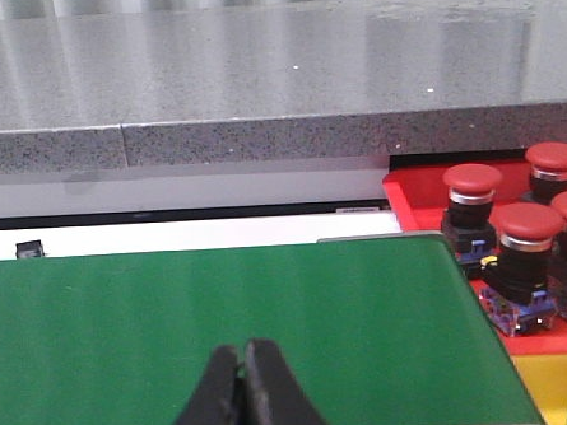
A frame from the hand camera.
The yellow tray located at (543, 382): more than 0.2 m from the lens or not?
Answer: Yes
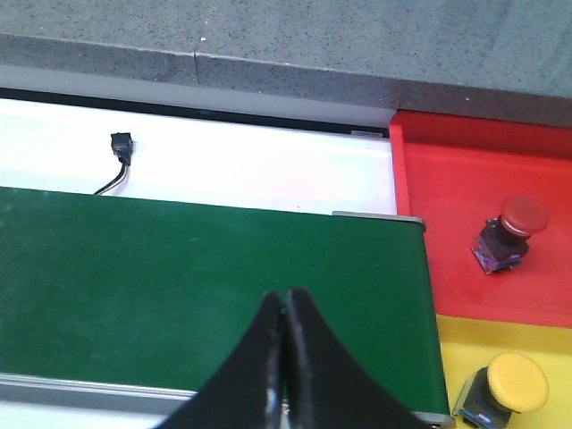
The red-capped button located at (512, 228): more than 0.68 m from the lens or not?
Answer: No
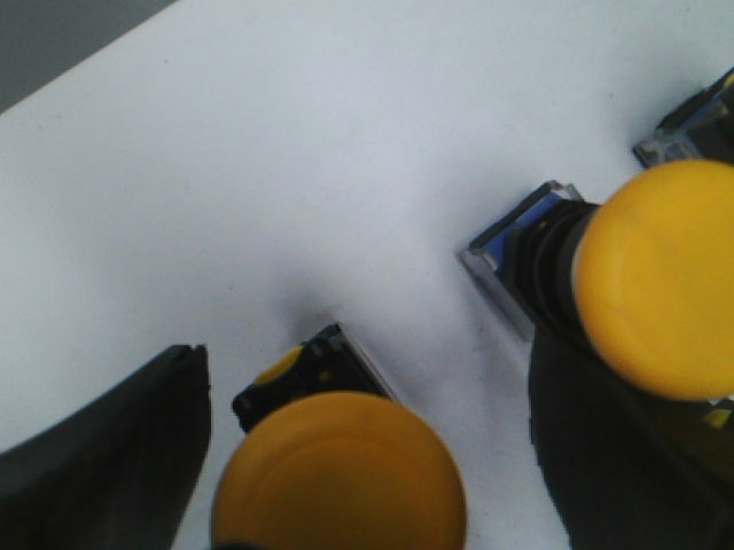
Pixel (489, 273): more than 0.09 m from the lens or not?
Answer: Yes
